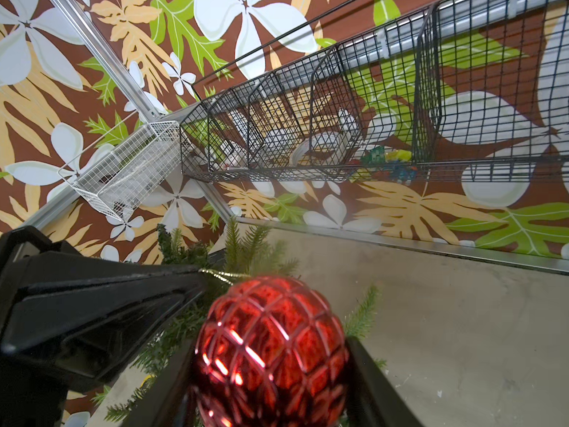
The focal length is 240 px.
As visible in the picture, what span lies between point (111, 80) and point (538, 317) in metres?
1.001

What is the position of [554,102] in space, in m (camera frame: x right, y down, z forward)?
(0.305, -0.118, 0.301)

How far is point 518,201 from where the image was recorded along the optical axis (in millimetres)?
406

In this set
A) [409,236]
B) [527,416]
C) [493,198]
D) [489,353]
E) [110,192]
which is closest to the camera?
[527,416]

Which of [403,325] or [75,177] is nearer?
[403,325]

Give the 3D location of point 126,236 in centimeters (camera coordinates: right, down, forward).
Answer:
(-46.8, 6.4, 68.9)

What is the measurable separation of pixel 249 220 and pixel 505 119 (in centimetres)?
70.4

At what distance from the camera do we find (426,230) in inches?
21.24

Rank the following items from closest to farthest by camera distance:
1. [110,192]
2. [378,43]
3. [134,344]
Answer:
[134,344] → [378,43] → [110,192]

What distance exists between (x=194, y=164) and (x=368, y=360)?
845 millimetres

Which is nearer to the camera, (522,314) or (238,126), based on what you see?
(522,314)

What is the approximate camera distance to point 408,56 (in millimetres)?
331

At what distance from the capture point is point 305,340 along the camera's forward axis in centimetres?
7.1

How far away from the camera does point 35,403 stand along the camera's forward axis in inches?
3.93

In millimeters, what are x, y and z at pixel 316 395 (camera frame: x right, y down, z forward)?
(9, 46, 68)

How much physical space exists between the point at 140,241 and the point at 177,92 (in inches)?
16.64

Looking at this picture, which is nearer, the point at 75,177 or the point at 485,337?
the point at 485,337

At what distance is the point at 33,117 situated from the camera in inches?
20.37

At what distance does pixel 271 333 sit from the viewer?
7.0 cm

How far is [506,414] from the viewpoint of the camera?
13.22 inches

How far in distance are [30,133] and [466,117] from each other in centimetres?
84.3

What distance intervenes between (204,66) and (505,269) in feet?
2.173

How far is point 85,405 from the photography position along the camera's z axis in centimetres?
63.7
